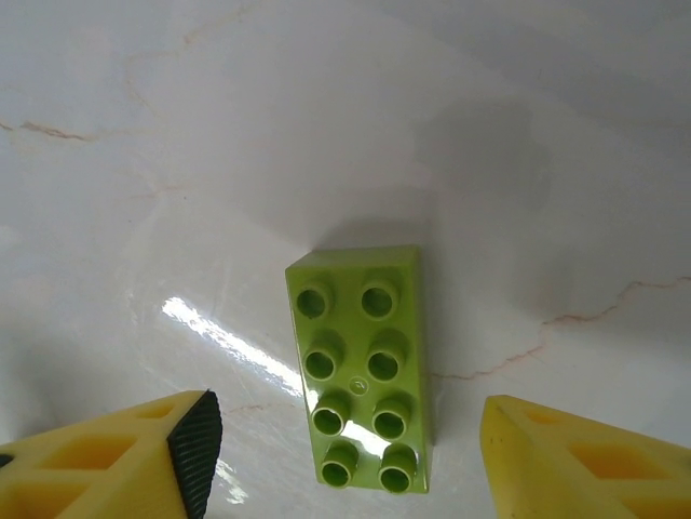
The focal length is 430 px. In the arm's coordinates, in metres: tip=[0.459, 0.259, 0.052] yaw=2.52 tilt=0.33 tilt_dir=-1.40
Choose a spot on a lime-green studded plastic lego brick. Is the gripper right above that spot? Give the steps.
Lime-green studded plastic lego brick: at (356, 297)
Spot straight below the gripper: (360, 385)
Error right in the image ≈ -0.001 m
Error up in the image ≈ 0.022 m
Image right, in the arm's axes = (cos(yaw), sin(yaw)) = (cos(2.52), sin(2.52)) = (-0.813, 0.582)
Image up, in the arm's axes = (-sin(yaw), cos(yaw)) = (-0.582, -0.813)
Move = error right · image right + error up · image up = -0.001 · (-0.813, 0.582) + 0.022 · (-0.582, -0.813) = (-0.012, -0.018) m
Goal = tip + move = (0.459, 0.259) + (-0.012, -0.018) = (0.447, 0.241) m
Distance to move = √((-0.012)² + (-0.018)²) = 0.022 m
Lined up (within 0.02 m)? 0.022 ≥ 0.02, so no
